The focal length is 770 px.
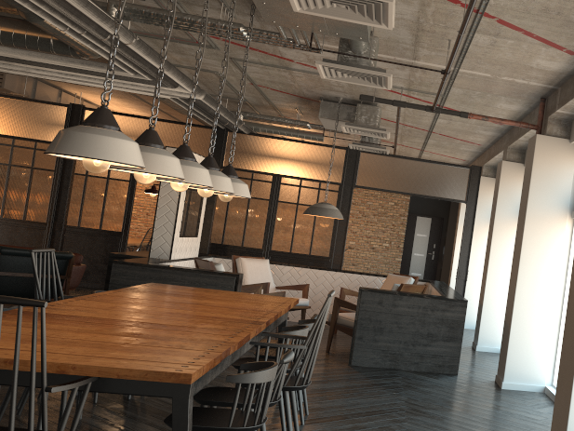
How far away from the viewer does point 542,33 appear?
18.7 feet

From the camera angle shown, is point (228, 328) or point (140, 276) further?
point (140, 276)

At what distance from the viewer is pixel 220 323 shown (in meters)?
4.85

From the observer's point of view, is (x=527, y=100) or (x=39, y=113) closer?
(x=527, y=100)

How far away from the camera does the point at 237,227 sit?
14.0 m

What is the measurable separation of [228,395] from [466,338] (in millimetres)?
7974

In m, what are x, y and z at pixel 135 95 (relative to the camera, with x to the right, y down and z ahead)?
(-2.19, -1.86, 13.77)

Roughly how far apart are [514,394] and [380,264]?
32.6 feet

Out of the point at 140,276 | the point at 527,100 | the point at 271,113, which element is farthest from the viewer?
the point at 271,113

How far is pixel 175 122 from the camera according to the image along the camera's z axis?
13046 mm

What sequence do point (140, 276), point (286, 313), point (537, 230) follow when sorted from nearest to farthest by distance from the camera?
1. point (286, 313)
2. point (537, 230)
3. point (140, 276)

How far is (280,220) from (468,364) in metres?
5.46

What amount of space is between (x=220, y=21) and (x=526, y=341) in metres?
4.11

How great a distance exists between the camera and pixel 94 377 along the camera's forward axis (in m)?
3.48

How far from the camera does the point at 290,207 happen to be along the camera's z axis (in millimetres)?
13913

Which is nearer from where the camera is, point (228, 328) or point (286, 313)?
point (228, 328)

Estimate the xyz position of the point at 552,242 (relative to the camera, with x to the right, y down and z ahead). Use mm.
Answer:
(2624, 274, 7693)

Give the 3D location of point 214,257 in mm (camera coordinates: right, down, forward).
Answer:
(-950, 606, 12190)

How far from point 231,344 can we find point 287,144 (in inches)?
354

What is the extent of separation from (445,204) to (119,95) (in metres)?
8.62

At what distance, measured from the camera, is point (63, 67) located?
950 cm

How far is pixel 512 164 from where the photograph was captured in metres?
10.5

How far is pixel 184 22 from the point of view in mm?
6822
